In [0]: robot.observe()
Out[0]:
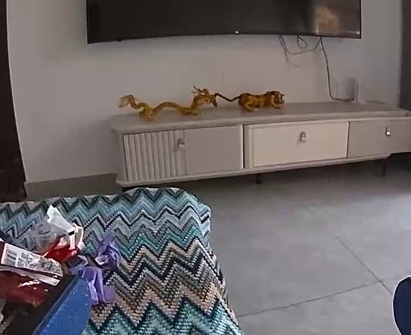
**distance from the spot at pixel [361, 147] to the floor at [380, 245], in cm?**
The distance is about 77 cm.

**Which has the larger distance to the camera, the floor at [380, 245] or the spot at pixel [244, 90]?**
The spot at pixel [244, 90] is farther.

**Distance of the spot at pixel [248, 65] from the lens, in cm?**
Roughly 194 cm.

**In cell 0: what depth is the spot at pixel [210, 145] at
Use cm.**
The spot at pixel [210, 145] sits about 175 cm away.

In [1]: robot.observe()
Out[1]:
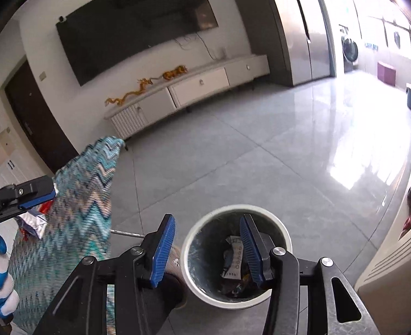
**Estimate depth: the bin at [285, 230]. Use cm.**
Around 32 cm.

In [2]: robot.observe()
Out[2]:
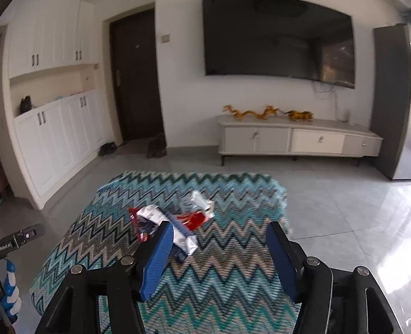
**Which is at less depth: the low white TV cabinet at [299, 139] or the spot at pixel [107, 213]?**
The spot at pixel [107, 213] sits closer.

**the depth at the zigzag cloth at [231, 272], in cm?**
Looks like 30 cm.

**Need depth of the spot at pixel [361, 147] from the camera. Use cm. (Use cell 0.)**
Approximately 191 cm.

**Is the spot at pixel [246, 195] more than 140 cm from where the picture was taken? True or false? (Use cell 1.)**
False

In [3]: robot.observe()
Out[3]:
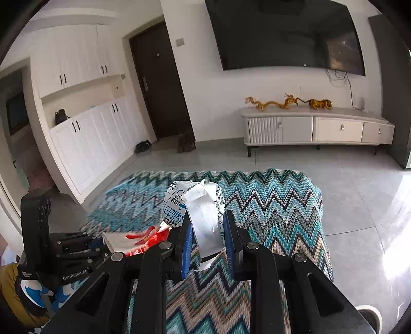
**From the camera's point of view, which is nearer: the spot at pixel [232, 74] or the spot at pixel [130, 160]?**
The spot at pixel [232, 74] is closer to the camera.

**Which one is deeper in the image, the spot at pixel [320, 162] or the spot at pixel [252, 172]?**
The spot at pixel [320, 162] is further.

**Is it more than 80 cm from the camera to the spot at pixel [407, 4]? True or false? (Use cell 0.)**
True

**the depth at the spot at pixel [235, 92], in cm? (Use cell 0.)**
It's roughly 197 cm from the lens.

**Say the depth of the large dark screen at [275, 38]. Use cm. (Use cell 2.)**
Estimated at 128 cm.

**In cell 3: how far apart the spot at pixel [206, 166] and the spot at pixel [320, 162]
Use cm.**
About 105 cm.

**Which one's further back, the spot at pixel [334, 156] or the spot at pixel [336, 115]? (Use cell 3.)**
The spot at pixel [334, 156].

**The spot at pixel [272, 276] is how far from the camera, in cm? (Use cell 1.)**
Close to 6 cm.

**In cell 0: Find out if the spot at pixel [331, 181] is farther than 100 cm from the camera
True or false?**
True

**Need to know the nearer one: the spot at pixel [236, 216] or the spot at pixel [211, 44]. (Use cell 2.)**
The spot at pixel [236, 216] is in front.

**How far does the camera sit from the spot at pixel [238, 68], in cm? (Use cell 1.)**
I'd estimate 154 cm.

